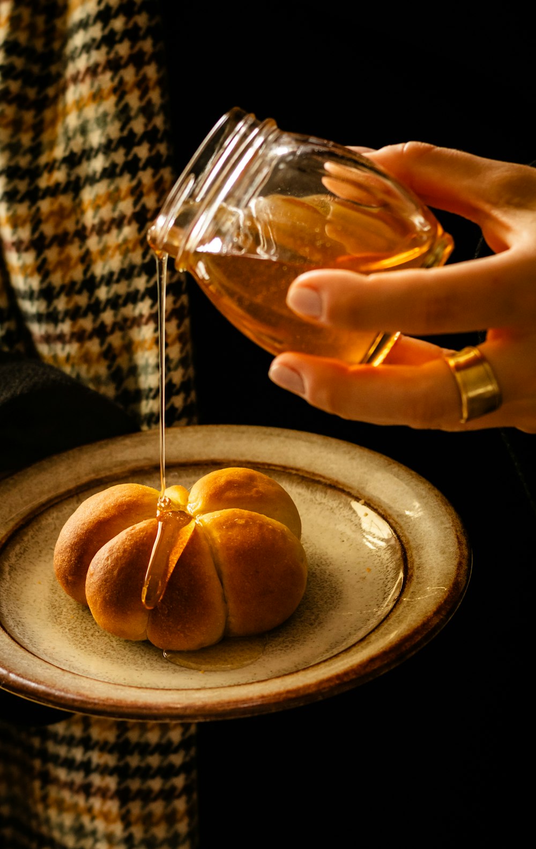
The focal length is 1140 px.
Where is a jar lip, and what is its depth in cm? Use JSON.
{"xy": [212, 168], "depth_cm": 34.6}
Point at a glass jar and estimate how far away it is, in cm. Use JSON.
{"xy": [290, 228], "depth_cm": 34.8}
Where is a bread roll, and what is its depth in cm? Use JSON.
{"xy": [202, 560], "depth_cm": 39.8}
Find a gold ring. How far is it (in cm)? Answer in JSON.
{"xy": [474, 383], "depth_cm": 33.7}
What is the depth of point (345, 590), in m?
0.42
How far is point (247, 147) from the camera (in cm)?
35.0
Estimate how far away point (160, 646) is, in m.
0.40
